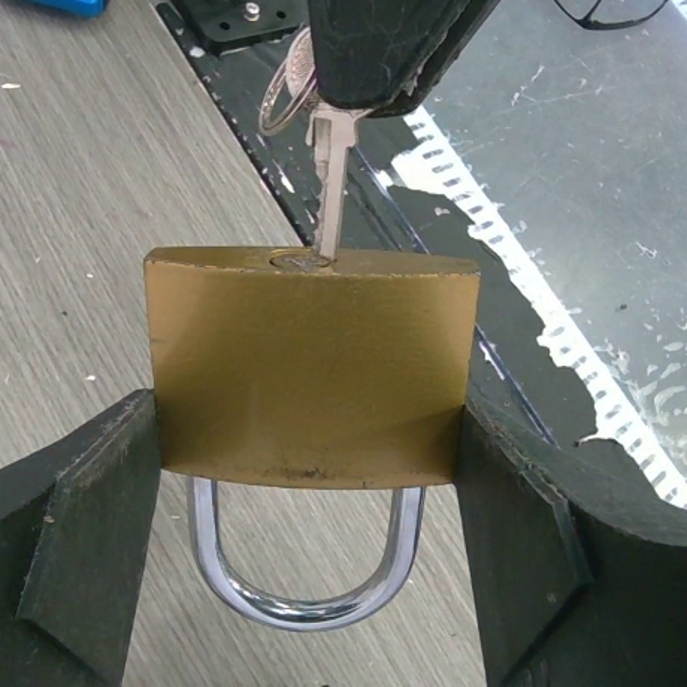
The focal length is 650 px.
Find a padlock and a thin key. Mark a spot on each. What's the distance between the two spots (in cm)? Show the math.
Padlock: pixel (309, 350), depth ≈ 12.7 cm
Thin key: pixel (332, 123), depth ≈ 11.4 cm
Offset across the image ≈ 4.1 cm
Depth offset = 12.7 - 11.4 = 1.3 cm
Straight-line distance = sqrt(offset across the image^2 + depth offset^2) = sqrt(4.1^2 + 1.3^2) = 4.3 cm
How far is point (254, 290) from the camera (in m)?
0.122
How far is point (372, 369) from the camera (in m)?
0.129
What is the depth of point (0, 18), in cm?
33.4
